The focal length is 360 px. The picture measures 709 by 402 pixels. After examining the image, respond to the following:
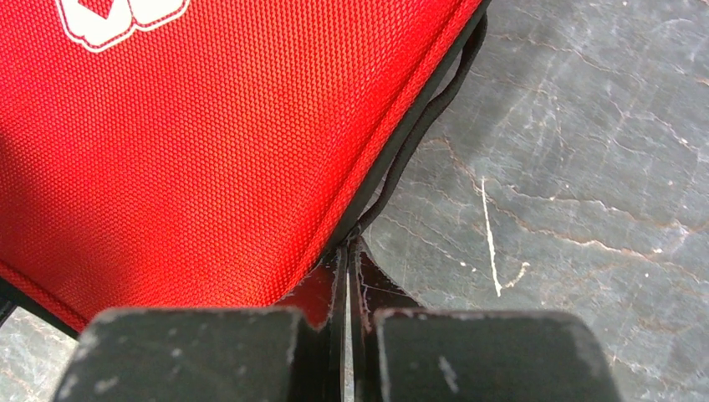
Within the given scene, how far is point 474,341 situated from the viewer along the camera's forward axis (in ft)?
0.107

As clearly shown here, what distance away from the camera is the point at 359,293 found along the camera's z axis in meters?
0.089

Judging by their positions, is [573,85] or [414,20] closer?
[414,20]

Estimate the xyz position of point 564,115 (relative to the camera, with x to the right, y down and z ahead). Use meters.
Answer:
(0.113, -0.046, 0.191)

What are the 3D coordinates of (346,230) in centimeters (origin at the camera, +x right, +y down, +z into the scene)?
(-0.2, 0.9, 12.0)

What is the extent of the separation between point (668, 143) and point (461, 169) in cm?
10.6

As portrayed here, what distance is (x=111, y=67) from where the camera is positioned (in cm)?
12.1

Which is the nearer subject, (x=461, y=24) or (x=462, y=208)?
(x=461, y=24)

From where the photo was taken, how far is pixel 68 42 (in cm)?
12.1

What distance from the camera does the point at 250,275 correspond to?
0.405ft

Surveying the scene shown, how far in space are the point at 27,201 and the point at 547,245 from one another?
0.242m

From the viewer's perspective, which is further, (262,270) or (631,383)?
(631,383)

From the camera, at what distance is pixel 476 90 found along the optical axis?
7.63 inches

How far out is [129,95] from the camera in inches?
4.80

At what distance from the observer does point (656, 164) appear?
18.9cm

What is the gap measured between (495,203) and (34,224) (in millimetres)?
210

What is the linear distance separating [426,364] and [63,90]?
151 millimetres

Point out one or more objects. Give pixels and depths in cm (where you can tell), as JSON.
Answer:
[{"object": "grey desk", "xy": [568, 167], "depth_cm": 19.4}, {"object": "thin black zip cord", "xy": [415, 129]}]
